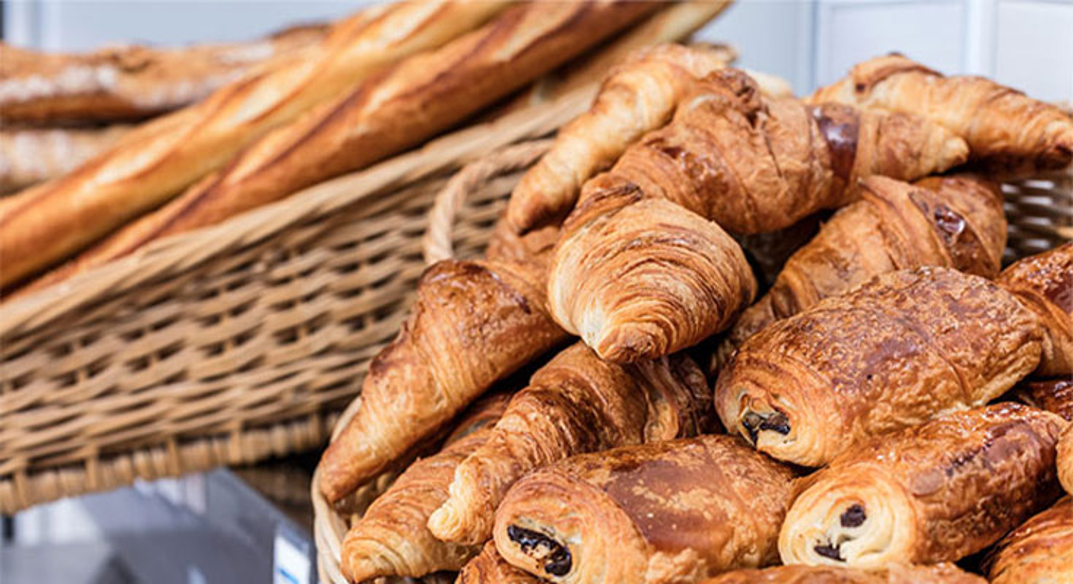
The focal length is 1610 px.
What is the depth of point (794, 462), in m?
0.47
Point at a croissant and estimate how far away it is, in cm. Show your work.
Position in the image: (720, 186)
Opposite edges: (554, 308), (907, 116)
Apparent size = √((907 − 554)² + (308 − 116)²) = 402 px
Real size ≈ 14.0 cm
Depth = focal length × real size ÷ apparent size = 1610 × 14.0 ÷ 402 = 56.1 cm
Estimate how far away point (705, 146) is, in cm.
56.5
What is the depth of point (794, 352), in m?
0.47
